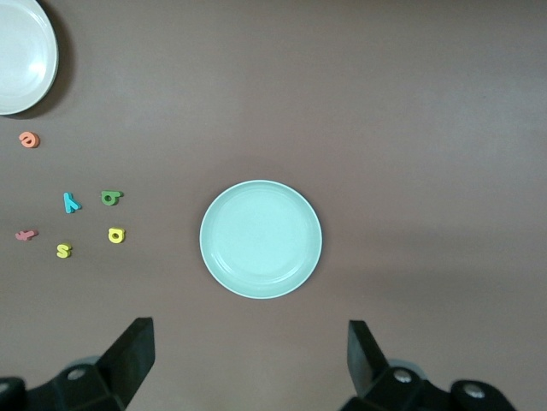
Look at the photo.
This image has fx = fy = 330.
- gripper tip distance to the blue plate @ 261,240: 0.393 m.
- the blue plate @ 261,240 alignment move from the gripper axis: Left: 0.010 m, then down: 0.041 m.
